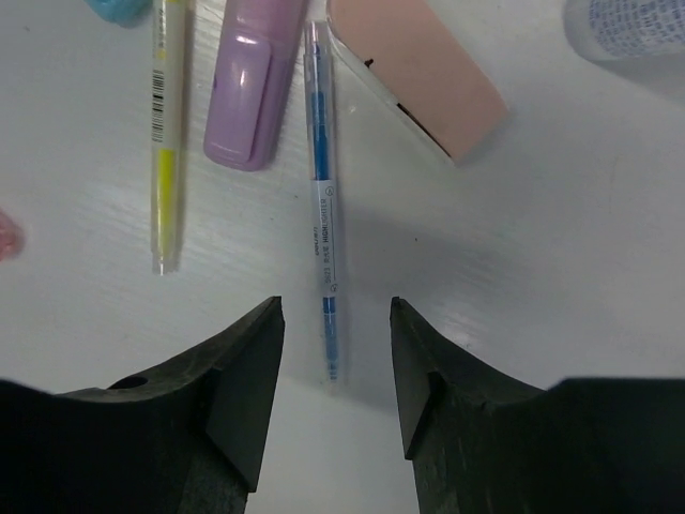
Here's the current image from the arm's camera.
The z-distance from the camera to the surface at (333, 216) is 16.8 cm.
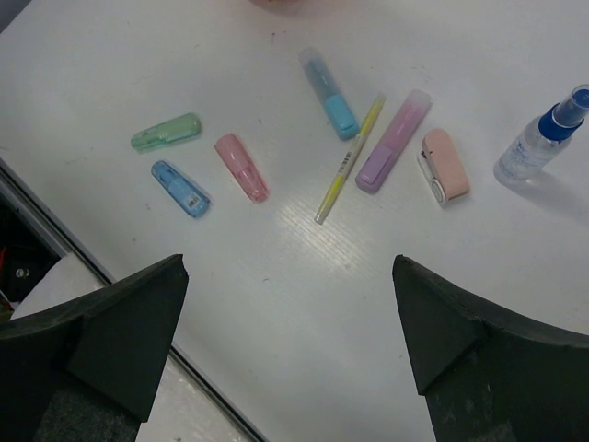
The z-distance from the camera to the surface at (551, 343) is 6.1 cm.
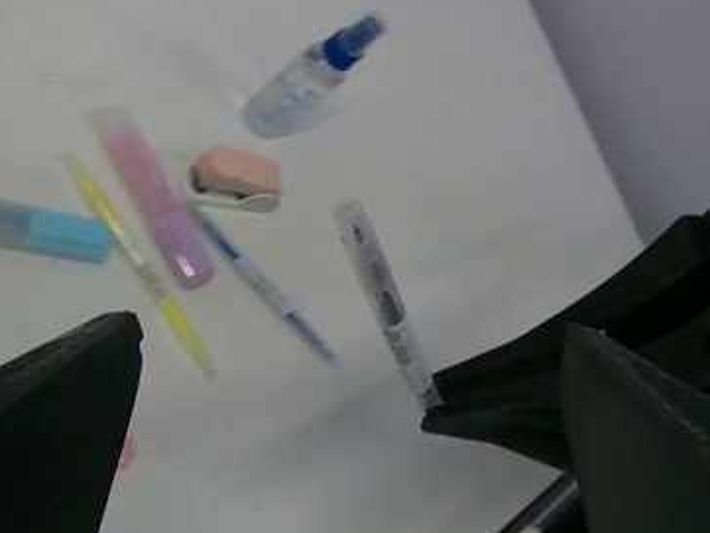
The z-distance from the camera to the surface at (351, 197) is 58.0 cm.
